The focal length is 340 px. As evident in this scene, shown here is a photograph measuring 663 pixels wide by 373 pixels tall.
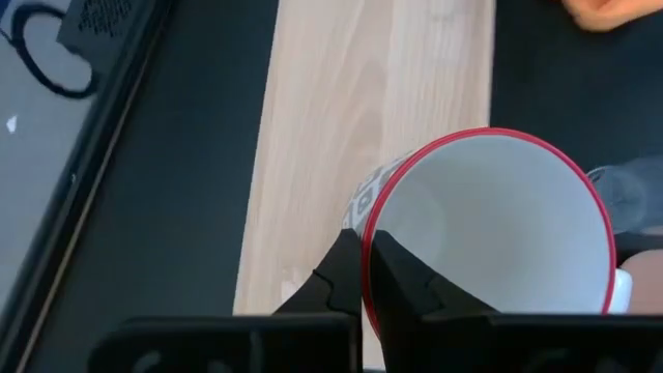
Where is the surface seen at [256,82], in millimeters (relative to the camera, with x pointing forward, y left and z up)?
(333, 77, 107)

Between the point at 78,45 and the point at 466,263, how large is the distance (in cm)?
40.4

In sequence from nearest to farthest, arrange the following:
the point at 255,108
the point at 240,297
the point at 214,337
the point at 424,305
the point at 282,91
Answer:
the point at 214,337, the point at 424,305, the point at 240,297, the point at 282,91, the point at 255,108

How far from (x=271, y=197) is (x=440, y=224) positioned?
16.1cm

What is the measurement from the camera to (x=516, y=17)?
352 millimetres

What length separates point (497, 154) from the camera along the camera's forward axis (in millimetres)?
120

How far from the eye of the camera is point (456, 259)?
5.97 inches

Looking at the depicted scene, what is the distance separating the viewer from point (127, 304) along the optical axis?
297 millimetres

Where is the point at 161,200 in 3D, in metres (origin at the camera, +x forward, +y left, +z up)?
(0.314, 0.163, -0.010)

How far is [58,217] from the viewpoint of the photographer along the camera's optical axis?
299 millimetres

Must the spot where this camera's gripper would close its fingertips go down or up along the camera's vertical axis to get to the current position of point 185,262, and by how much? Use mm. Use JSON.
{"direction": "down", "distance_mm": 47}

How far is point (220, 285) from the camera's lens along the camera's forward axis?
0.993 feet

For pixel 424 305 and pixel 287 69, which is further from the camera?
pixel 287 69

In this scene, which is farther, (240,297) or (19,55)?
(19,55)

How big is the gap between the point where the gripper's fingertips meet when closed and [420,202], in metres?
0.052

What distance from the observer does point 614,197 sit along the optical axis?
0.991ft

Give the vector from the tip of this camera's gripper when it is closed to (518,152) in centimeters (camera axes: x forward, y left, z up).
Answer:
(0.7, -5.4, 3.2)

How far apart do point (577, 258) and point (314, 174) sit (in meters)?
0.198

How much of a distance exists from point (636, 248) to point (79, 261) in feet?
1.721

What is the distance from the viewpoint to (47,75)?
0.328 m

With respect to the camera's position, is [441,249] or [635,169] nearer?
[441,249]

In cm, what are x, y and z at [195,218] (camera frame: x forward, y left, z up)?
(31.2, 12.9, -2.6)

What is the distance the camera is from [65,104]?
0.321m

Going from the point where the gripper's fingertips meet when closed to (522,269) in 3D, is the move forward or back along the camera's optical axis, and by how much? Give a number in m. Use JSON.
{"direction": "forward", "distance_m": 0.023}

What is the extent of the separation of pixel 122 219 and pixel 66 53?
17.8 centimetres

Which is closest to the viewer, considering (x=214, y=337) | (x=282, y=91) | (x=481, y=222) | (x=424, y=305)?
(x=214, y=337)

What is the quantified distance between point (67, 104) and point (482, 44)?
395 mm
